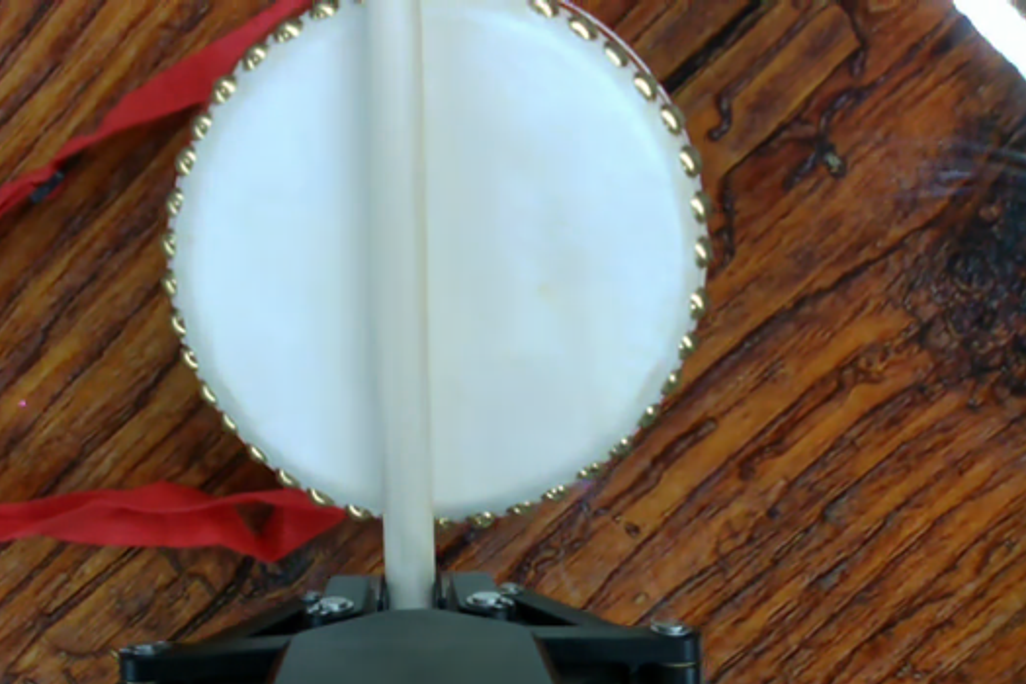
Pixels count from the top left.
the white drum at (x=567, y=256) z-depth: 25.6 centimetres
